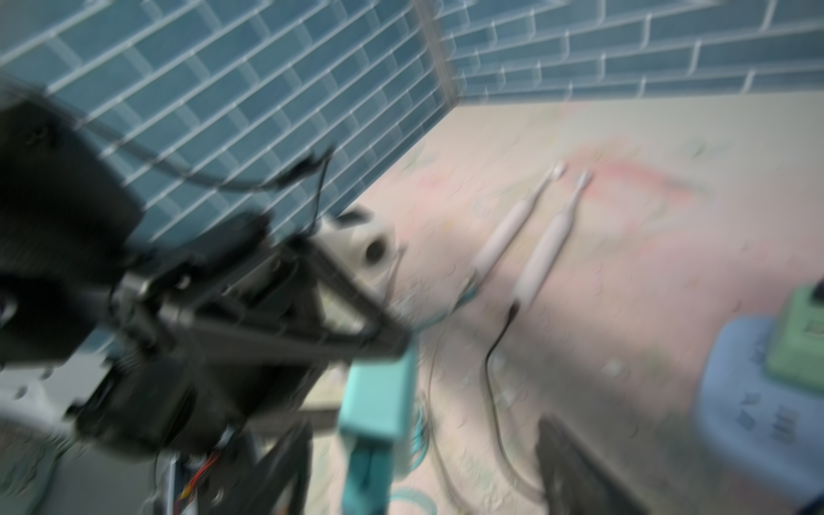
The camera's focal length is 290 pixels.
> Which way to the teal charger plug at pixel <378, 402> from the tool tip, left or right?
Left.
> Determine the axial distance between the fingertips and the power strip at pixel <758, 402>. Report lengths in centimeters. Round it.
6cm.
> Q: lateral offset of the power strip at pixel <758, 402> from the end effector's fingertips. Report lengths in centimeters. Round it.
Right by 21cm.
